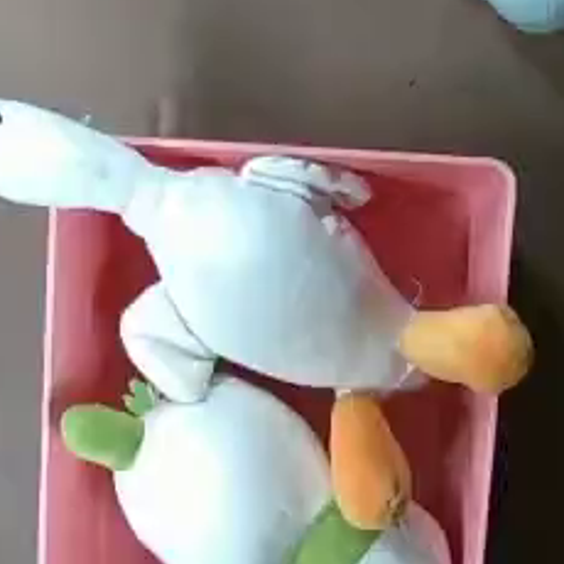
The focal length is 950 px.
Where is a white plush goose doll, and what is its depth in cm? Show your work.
Location: (270, 285)
Opposite edges: (123, 335), (278, 157)
Size in the image = sqrt((278 - 123)^2 + (335 - 157)^2) = 236 px
True size ≈ 12.9 cm
Depth = focal length * true size / size in the image = 950 * 12.9 / 236 = 51.9 cm
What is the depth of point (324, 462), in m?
0.53
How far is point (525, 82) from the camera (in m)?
0.58
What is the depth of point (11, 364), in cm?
61.0
